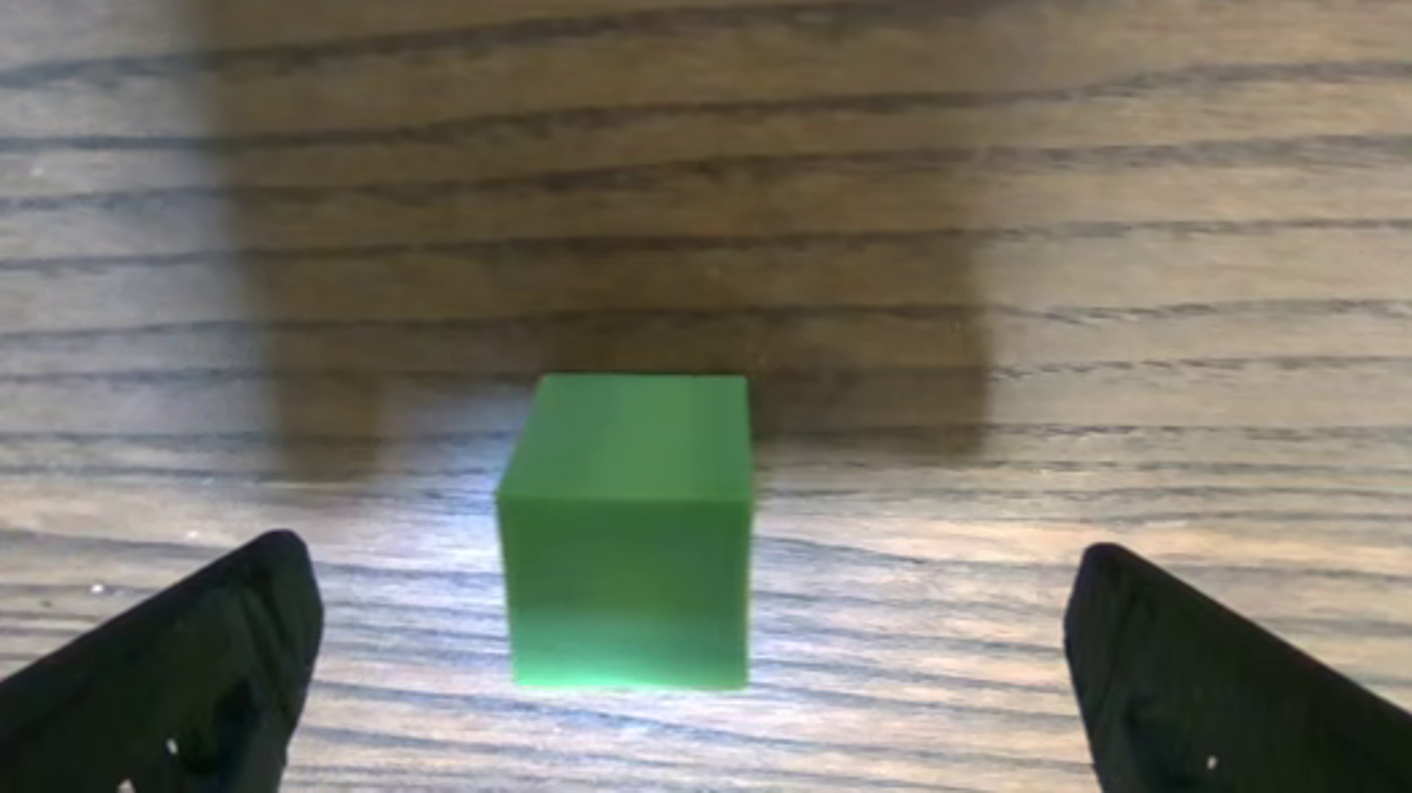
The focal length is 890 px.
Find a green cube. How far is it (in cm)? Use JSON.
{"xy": [627, 530], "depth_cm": 9.1}
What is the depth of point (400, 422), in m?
0.117
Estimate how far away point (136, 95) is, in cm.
10.4
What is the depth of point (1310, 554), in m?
0.125
